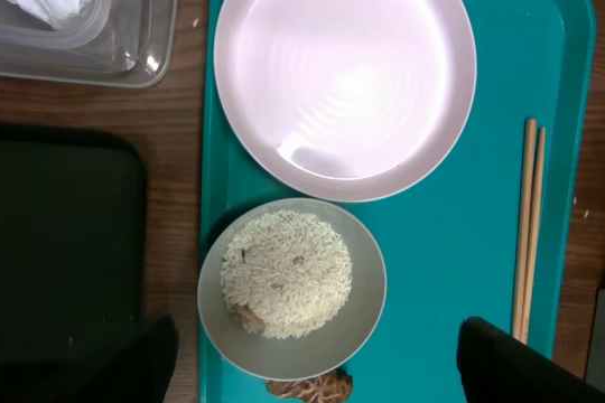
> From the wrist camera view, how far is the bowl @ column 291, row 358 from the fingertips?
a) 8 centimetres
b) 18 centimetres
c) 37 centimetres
b
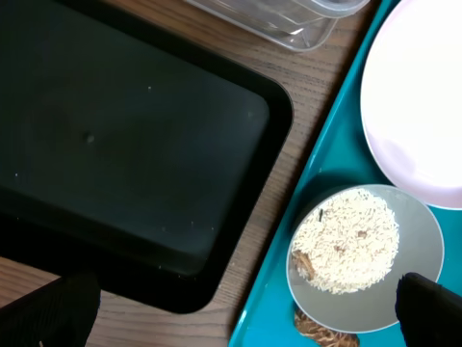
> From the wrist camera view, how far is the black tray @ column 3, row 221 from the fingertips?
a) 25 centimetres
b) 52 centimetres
a
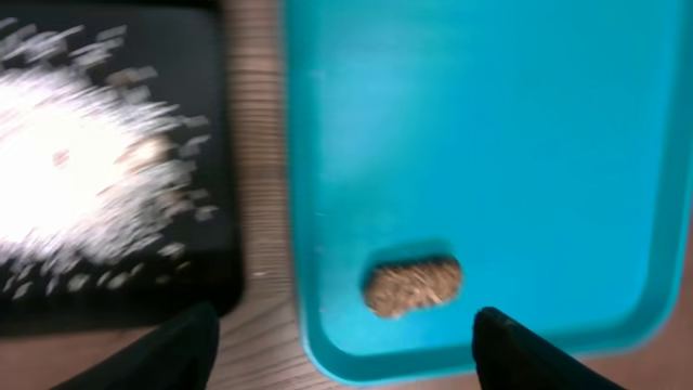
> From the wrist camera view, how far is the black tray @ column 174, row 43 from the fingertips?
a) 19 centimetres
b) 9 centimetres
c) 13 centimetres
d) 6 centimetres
a
